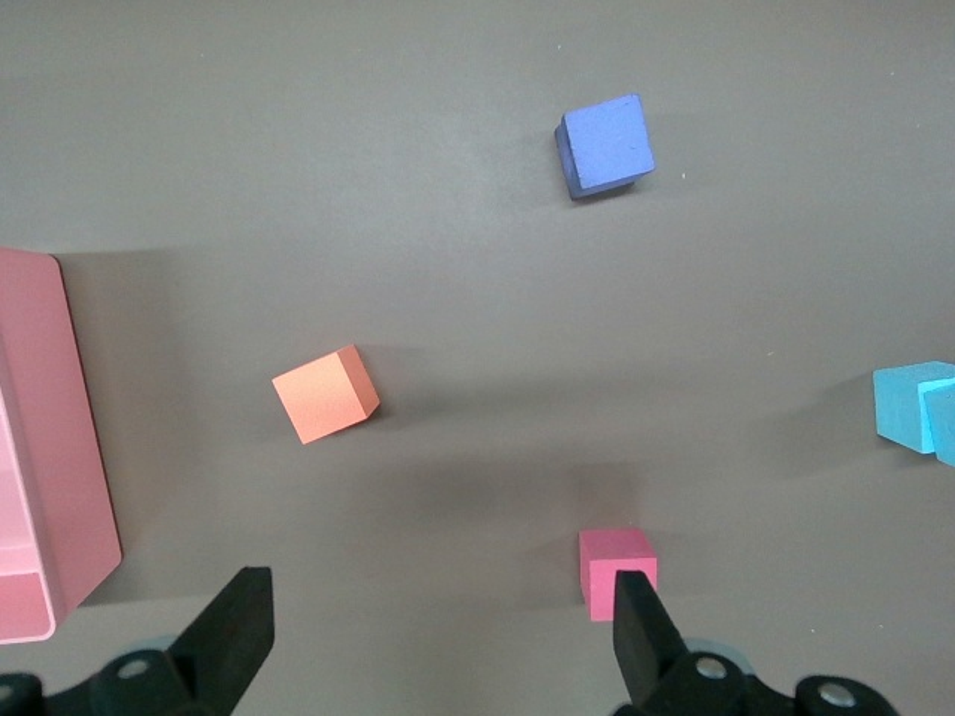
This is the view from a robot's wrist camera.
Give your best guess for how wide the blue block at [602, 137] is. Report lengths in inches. 2.6
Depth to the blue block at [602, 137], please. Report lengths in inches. 17.3
